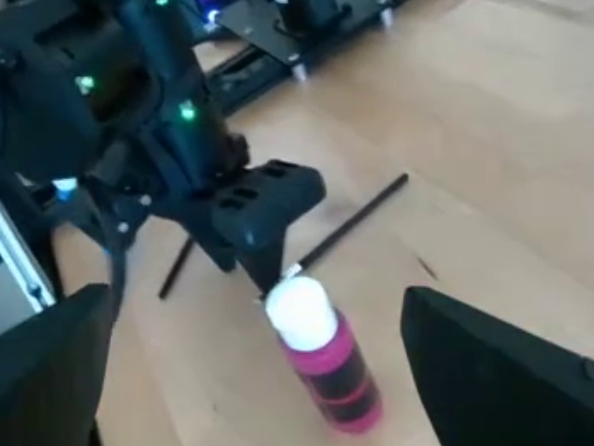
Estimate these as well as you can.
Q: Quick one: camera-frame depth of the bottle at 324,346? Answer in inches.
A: 9.9 in
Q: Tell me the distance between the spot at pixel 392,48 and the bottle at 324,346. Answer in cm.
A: 37.5 cm
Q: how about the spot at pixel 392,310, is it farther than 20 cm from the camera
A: Yes
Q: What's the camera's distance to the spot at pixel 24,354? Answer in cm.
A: 7.0 cm
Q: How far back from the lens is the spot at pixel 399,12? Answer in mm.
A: 586 mm
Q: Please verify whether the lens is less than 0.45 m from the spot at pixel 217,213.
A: Yes
